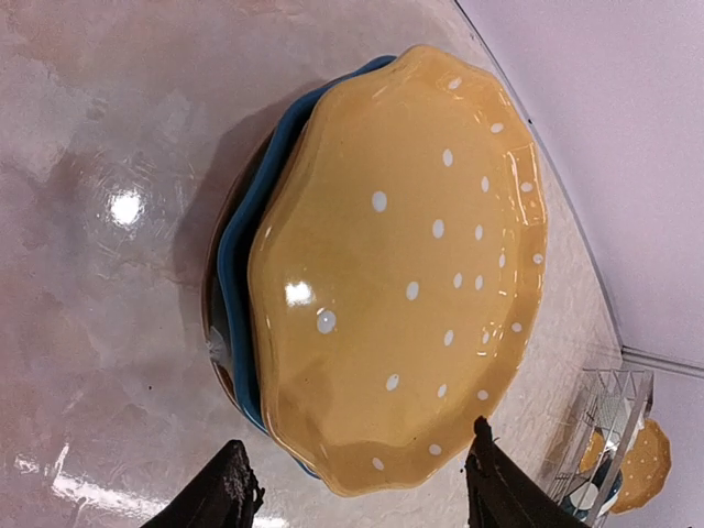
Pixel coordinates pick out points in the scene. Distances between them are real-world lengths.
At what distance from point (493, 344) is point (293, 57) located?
0.191 metres

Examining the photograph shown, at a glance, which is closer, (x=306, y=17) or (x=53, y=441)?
(x=53, y=441)

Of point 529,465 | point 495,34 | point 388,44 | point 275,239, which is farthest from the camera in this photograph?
point 529,465

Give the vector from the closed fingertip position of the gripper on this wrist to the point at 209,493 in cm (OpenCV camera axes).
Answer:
(-3.1, -0.3, -2.7)

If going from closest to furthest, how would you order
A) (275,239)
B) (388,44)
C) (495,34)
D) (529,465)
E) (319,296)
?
(275,239) → (319,296) → (388,44) → (495,34) → (529,465)

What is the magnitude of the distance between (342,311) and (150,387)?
3.46 inches

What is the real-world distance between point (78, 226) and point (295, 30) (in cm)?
13.0

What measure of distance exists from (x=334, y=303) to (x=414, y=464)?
0.100m

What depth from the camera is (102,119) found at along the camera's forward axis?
0.386ft

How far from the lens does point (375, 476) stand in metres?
0.150

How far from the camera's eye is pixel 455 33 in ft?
0.774

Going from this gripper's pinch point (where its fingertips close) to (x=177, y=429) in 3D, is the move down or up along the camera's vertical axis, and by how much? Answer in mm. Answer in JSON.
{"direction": "down", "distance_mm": 22}

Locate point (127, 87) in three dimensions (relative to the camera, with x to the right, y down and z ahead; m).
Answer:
(-0.087, -0.068, 0.121)

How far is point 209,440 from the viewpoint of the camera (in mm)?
160

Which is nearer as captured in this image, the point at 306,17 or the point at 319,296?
the point at 319,296

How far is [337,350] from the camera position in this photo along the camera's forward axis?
138 mm

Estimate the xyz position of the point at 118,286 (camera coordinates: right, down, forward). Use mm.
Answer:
(-90, 8, 130)

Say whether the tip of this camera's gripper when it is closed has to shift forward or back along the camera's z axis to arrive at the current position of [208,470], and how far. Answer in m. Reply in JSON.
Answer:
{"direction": "back", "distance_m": 0.018}

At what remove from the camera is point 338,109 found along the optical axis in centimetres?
10.9

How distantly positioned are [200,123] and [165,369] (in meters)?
0.102

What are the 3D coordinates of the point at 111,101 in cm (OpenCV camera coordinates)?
(-9.2, -6.2, 11.8)

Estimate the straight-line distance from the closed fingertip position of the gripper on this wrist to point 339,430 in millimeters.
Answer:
54

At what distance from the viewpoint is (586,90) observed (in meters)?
0.271

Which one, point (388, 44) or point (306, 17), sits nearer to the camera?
point (306, 17)

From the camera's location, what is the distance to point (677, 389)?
2.253ft

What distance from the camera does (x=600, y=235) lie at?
1.514 ft

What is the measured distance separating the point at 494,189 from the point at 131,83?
18.0 cm
